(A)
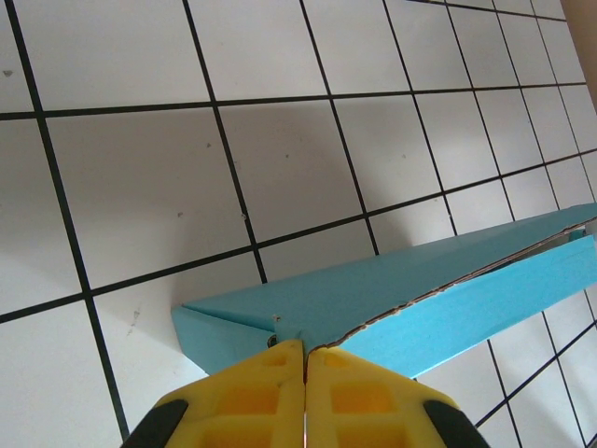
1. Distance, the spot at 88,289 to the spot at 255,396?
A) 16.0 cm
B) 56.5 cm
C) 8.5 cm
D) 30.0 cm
A) 16.0 cm
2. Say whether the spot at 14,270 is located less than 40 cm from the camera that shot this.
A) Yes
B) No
A) Yes
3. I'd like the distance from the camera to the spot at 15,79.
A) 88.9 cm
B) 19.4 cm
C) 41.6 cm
B) 19.4 cm
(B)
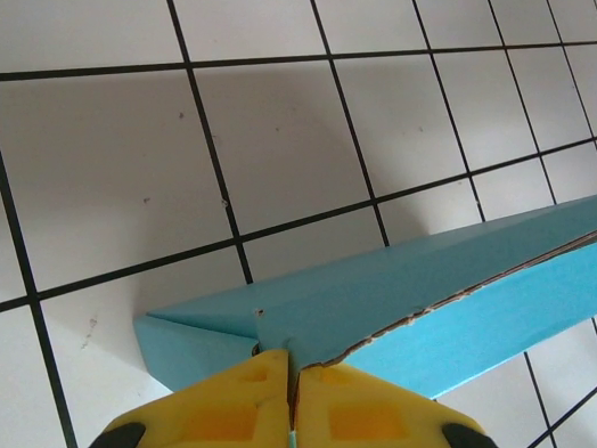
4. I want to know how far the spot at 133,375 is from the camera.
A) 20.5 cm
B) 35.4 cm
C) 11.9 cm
A) 20.5 cm
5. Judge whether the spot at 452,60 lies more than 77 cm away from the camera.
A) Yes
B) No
B) No
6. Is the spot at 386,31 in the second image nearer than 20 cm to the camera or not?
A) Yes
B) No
B) No
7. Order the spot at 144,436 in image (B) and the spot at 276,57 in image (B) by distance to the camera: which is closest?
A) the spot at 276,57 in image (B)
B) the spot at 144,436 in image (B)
B) the spot at 144,436 in image (B)
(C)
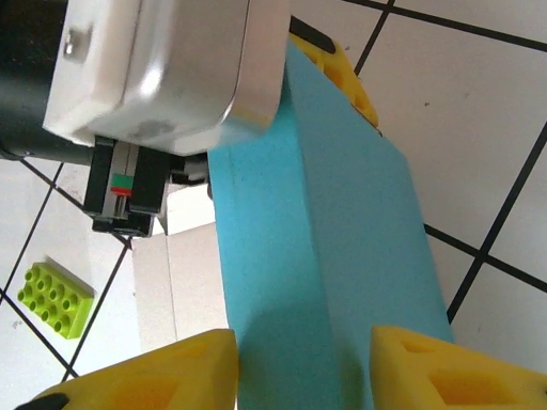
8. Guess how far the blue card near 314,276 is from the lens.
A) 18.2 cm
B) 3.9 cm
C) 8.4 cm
C) 8.4 cm
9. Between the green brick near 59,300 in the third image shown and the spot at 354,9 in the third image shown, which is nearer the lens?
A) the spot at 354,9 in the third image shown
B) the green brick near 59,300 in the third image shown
A) the spot at 354,9 in the third image shown
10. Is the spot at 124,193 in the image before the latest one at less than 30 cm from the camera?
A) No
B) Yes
B) Yes
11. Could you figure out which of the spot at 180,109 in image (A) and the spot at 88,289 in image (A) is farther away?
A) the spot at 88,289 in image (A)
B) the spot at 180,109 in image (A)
B) the spot at 180,109 in image (A)
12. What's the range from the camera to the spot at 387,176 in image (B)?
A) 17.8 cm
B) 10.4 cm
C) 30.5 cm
C) 30.5 cm
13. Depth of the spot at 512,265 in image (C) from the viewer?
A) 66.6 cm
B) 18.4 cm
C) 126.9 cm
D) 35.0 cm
B) 18.4 cm
